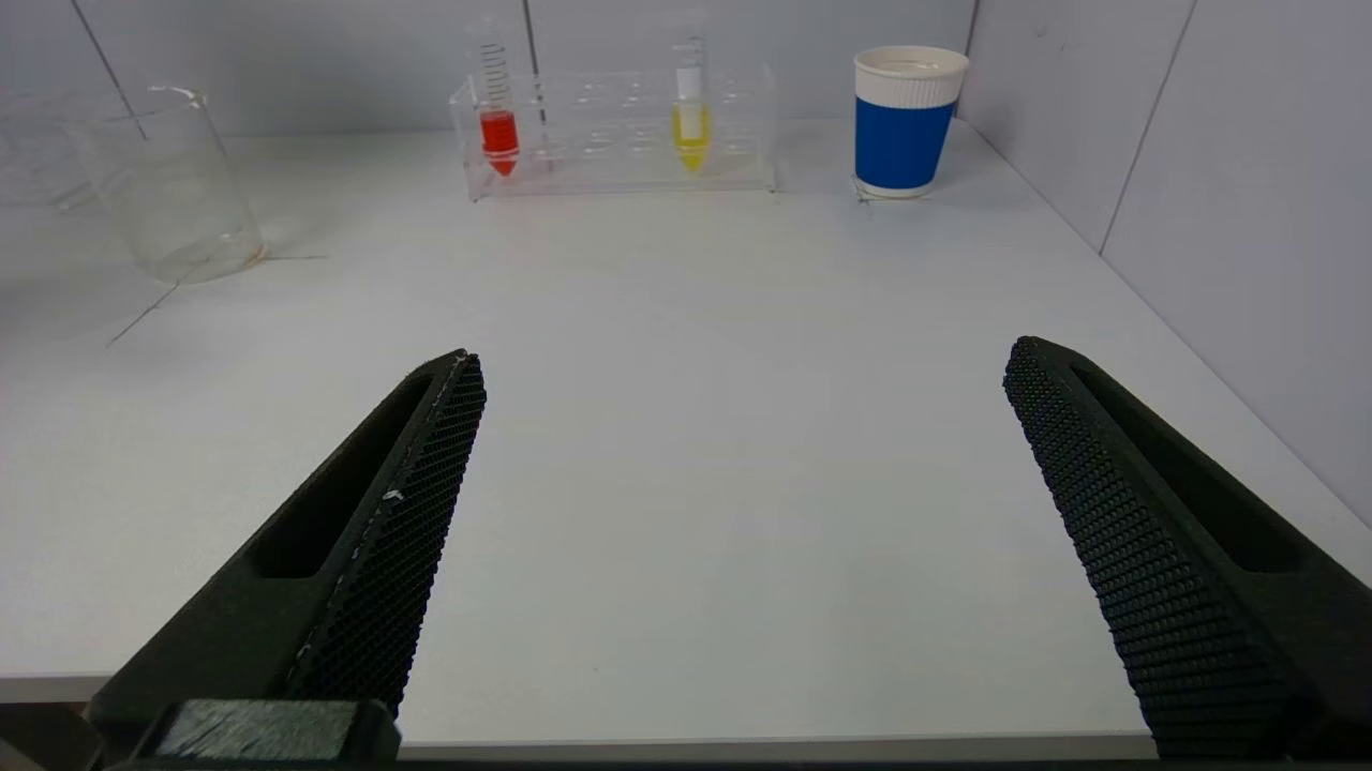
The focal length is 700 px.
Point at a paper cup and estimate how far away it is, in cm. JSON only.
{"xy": [907, 73], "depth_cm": 45.9}
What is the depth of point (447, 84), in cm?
65.5
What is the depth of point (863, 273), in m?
0.433
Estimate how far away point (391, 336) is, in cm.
39.5
